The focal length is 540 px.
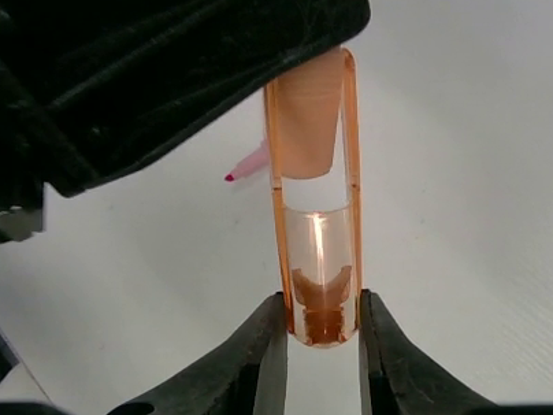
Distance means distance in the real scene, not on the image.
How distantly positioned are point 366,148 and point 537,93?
10.5cm

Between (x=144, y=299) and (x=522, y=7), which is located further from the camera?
(x=144, y=299)

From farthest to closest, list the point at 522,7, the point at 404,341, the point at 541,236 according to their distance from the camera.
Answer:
1. the point at 522,7
2. the point at 541,236
3. the point at 404,341

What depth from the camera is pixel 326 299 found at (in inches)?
5.37

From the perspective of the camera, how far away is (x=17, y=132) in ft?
0.385

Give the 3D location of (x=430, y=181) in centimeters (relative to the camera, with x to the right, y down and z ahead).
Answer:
(9.1, -1.5, 31.3)

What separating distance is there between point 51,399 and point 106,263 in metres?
0.105

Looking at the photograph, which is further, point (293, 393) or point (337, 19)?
point (293, 393)

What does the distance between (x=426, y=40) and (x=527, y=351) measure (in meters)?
0.194

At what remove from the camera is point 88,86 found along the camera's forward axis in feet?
0.392

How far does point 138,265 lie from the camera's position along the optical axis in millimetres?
393

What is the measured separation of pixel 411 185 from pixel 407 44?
91 mm

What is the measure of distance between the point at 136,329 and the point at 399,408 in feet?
1.112

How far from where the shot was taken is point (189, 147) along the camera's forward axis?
1.290 ft

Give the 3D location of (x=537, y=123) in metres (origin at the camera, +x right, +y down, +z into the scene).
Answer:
(0.147, -0.048, 0.293)

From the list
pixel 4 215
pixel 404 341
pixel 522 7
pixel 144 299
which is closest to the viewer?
pixel 404 341

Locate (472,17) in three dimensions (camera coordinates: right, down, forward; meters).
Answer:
(0.119, -0.116, 0.322)

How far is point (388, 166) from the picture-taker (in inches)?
12.88

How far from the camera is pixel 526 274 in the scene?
0.279 metres

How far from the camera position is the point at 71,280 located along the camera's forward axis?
0.417m

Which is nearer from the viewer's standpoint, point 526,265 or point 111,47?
point 111,47

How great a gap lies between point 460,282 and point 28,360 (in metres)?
0.322

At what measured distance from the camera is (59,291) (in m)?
0.420
